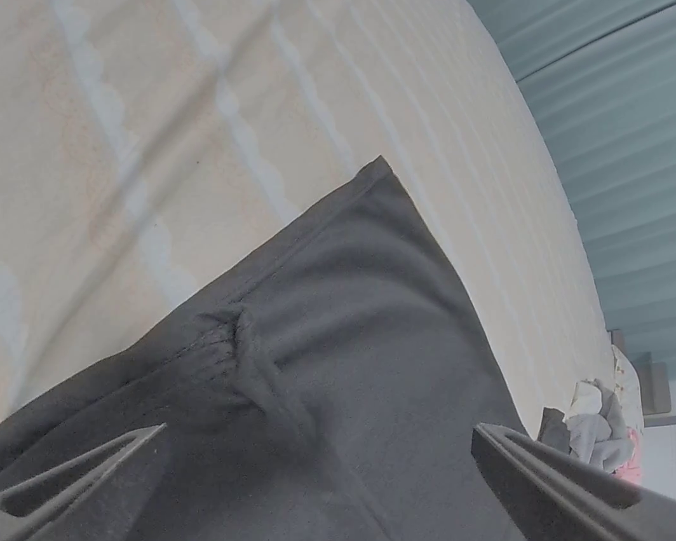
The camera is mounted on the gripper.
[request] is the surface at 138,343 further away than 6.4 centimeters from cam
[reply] yes
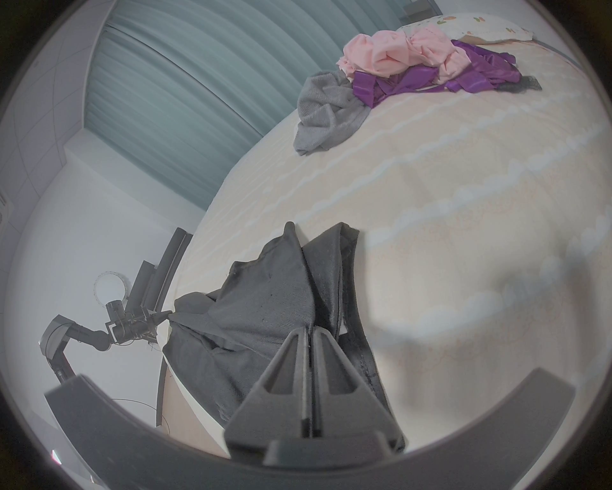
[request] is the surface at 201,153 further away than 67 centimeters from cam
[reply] yes
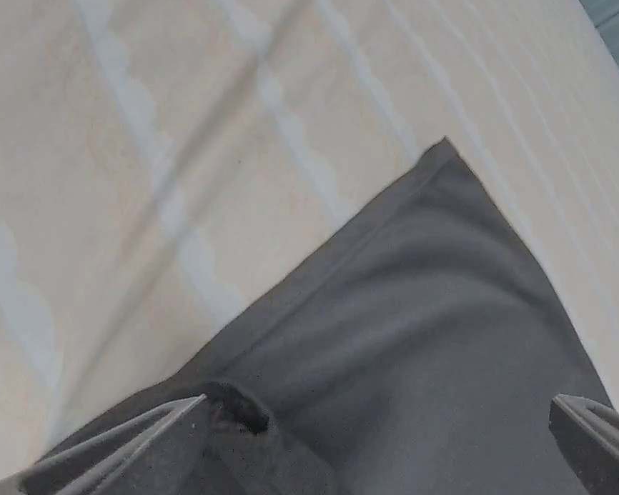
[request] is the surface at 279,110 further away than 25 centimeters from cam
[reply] no
